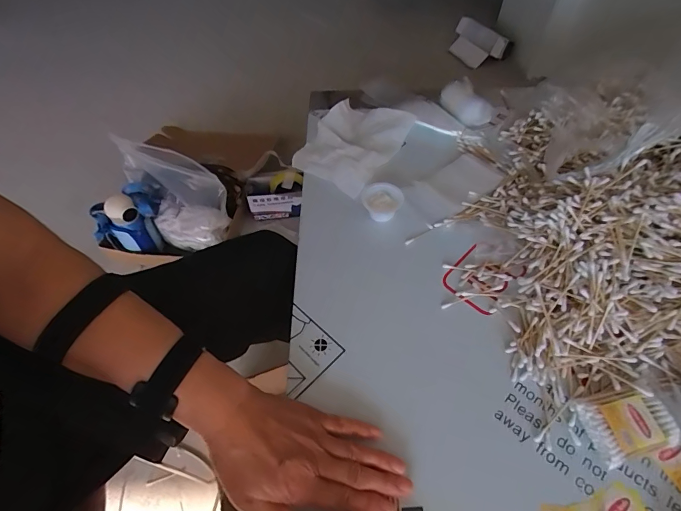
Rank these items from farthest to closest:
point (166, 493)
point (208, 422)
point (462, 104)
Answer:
point (166, 493)
point (462, 104)
point (208, 422)

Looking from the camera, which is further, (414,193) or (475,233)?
(414,193)

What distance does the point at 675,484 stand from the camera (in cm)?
32.3

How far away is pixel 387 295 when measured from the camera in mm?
457

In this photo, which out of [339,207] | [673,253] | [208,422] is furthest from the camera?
[339,207]

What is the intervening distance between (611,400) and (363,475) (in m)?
0.234

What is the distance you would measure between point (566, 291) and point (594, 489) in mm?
179

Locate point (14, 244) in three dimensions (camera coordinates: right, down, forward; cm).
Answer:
(-21.4, -0.7, 25.6)

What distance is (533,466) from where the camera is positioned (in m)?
0.338

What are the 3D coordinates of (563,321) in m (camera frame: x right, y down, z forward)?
(0.232, 0.069, 0.395)

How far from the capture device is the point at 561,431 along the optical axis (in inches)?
13.83

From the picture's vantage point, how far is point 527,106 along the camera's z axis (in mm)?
592

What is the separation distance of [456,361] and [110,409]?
32.8cm

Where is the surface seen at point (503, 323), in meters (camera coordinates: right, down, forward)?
(0.176, 0.073, 0.410)

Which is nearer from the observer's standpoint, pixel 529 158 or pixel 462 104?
pixel 529 158

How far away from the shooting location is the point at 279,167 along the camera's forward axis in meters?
1.177

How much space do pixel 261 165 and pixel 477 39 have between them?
1.107 m

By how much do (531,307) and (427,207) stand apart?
18.5 centimetres

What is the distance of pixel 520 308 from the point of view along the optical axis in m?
0.414

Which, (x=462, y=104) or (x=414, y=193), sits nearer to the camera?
(x=414, y=193)

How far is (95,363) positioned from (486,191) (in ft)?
1.558

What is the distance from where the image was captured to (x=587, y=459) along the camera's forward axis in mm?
338

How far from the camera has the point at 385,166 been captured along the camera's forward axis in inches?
21.95
